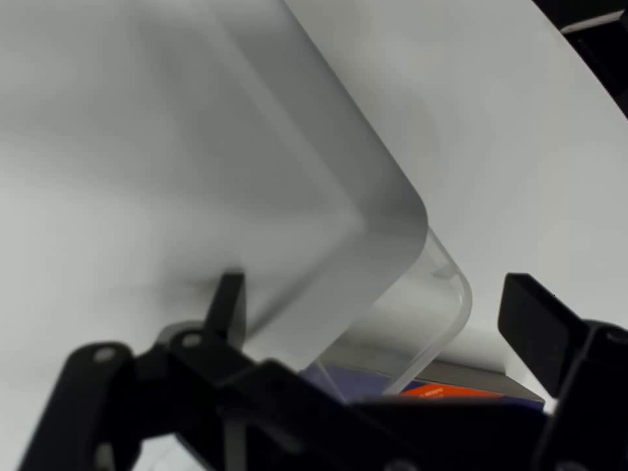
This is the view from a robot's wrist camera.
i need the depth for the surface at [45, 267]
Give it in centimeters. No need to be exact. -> 14
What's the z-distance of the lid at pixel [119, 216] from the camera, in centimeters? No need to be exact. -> 14
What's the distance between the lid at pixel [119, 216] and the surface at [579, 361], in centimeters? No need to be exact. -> 13
